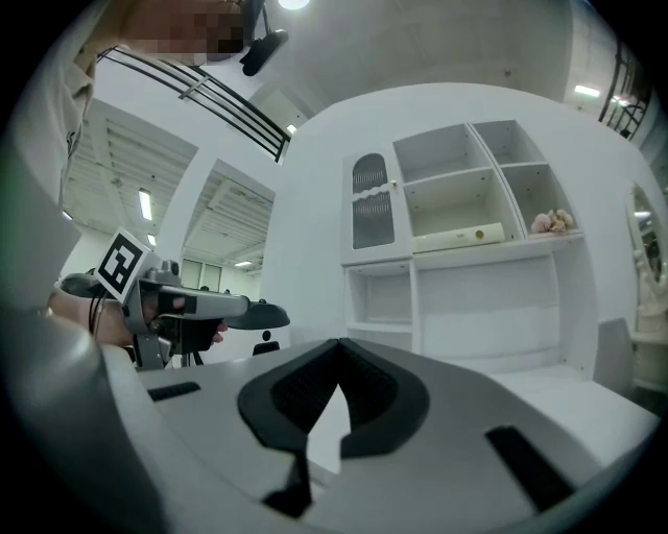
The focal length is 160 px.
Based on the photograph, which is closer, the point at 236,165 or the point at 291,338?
the point at 291,338

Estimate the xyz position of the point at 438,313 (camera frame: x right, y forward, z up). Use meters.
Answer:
(0.460, 0.627, -0.225)

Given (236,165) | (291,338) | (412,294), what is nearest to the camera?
(412,294)

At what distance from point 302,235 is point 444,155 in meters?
1.074

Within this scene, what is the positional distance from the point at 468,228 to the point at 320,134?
1719 mm

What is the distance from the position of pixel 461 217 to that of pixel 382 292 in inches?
21.26

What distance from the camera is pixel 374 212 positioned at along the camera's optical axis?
0.630 metres

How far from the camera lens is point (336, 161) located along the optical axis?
114.4 cm

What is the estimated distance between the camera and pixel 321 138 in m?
1.365

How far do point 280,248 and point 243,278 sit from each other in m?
5.723

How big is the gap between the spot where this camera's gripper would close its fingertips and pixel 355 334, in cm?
61.4

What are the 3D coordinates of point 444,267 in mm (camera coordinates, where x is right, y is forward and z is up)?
(480, 631, -16)

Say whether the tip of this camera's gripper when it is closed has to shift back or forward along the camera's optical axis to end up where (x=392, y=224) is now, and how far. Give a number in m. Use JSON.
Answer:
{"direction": "forward", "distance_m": 0.468}

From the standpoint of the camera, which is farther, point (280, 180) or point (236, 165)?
point (280, 180)

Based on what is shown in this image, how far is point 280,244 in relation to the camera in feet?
4.480

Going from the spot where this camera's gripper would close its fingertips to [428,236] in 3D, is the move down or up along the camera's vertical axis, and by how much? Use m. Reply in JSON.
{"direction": "up", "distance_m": 0.149}

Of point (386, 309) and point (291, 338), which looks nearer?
point (386, 309)

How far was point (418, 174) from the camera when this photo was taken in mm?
764

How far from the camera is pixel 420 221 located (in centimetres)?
73.5

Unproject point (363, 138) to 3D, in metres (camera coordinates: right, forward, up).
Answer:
(0.203, 1.023, 0.976)

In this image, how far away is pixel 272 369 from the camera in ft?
0.221

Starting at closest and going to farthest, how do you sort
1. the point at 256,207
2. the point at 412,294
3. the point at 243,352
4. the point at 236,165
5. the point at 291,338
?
the point at 412,294, the point at 243,352, the point at 291,338, the point at 236,165, the point at 256,207

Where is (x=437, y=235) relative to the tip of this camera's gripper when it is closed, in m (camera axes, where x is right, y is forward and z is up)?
(0.346, 0.370, 0.151)

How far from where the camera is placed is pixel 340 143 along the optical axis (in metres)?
1.166

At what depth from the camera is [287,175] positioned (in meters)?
1.588

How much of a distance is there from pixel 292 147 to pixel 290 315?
2001 millimetres

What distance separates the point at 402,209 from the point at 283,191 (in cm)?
141.2
